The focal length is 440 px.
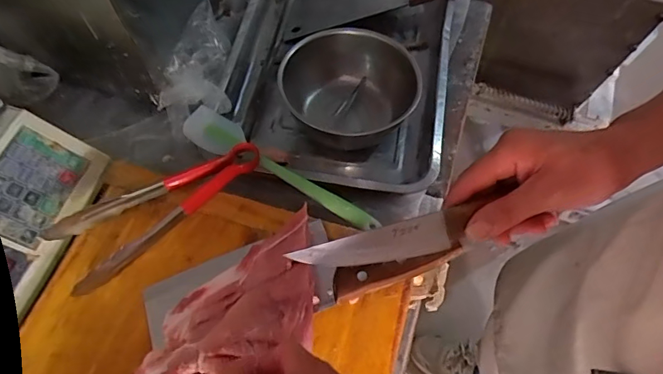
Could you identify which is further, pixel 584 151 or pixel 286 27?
pixel 286 27

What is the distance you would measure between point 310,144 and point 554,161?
0.947 feet

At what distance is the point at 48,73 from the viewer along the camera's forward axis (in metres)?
0.554

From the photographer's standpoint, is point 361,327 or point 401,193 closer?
point 361,327

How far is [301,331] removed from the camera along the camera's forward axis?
36.8cm

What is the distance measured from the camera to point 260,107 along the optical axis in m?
0.576

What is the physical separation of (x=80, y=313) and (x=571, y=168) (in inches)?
18.11

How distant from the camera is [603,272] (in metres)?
0.497

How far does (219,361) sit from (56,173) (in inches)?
11.88

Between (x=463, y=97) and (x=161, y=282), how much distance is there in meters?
0.449

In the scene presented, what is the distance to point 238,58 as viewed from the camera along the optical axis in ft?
2.012

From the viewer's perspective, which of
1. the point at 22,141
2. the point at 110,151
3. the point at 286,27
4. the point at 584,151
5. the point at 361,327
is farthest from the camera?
the point at 286,27

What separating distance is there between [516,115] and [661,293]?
667mm

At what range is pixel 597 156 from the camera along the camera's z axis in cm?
33.5

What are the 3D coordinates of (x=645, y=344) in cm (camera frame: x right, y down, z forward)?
(27.4, 13.7, 38.5)

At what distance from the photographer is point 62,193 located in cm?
49.2

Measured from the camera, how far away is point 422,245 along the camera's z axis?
37.2 cm

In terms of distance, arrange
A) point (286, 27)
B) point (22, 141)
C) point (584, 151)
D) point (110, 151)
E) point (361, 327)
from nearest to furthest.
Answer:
point (584, 151), point (361, 327), point (22, 141), point (110, 151), point (286, 27)

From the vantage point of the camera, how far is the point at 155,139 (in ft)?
1.763

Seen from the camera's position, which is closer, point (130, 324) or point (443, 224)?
point (443, 224)

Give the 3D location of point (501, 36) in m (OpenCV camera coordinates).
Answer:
(0.341, -0.302, 0.884)

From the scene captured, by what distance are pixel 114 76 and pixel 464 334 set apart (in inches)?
42.13

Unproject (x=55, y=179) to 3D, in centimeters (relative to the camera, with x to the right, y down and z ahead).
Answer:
(-30.6, -0.8, 48.9)
